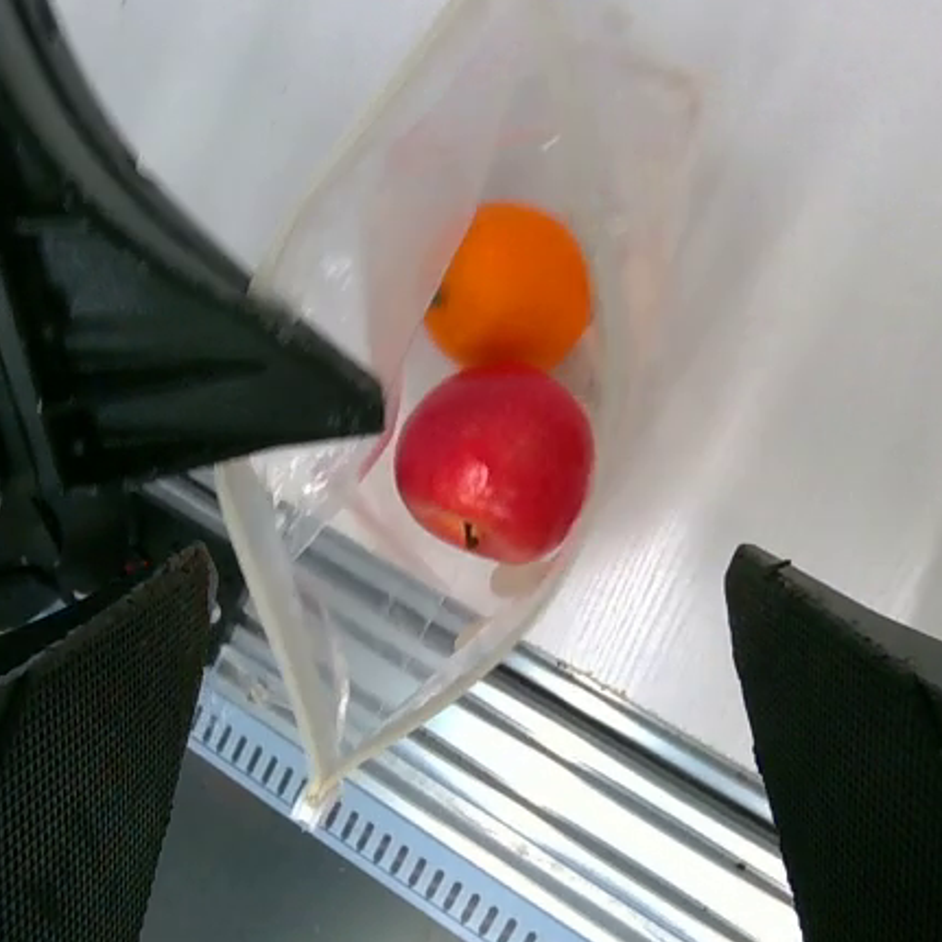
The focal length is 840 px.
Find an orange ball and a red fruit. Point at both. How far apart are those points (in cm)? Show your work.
Orange ball: at (510, 302), depth ~ 36.2 cm
Red fruit: at (495, 449), depth ~ 32.1 cm
Difference in the image plane ~ 6.6 cm
Depth difference = 36.2 - 32.1 = 4.1 cm
Total distance = sqrt(difference in the image plane**2 + depth difference**2) = sqrt(6.6**2 + 4.1**2) = 7.8 cm
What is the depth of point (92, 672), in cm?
10.0
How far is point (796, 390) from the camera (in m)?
0.40
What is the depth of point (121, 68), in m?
0.49
